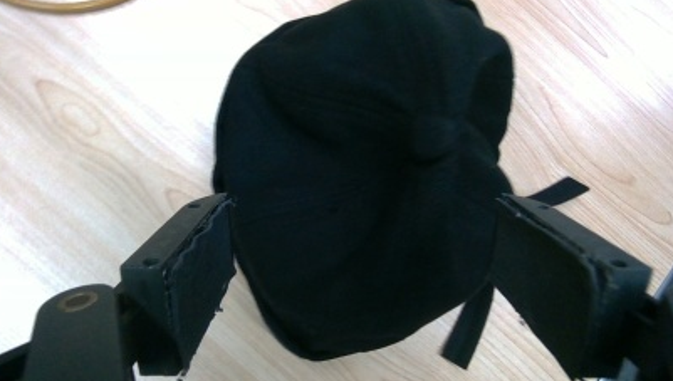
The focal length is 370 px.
What is the depth separation between pixel column 106, row 51 and pixel column 606, row 146, the farther of the two (inches)?

About 2.0 inches.

What's the distance from my viewpoint to pixel column 396, row 311 (inches)?

About 7.7 inches.

Give me the range from the camera to pixel column 66, row 205. [inches]

About 8.1 inches.

What is the Euclidean distance between pixel column 125, row 46 and pixel column 66, row 205 (inches)?

About 4.0 inches.

